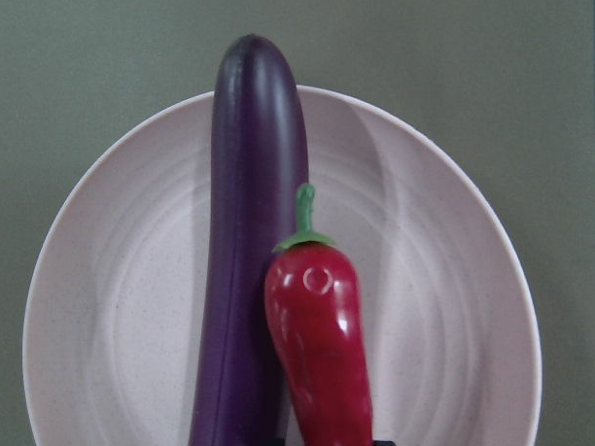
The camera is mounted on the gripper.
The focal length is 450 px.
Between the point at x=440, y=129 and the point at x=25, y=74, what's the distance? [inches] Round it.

Somewhere around 10 in.

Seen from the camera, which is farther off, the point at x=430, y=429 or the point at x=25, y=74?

It would be the point at x=25, y=74.

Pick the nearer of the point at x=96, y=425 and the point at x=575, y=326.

The point at x=575, y=326, I think.

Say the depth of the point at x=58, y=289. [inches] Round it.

I'd say 9 in.

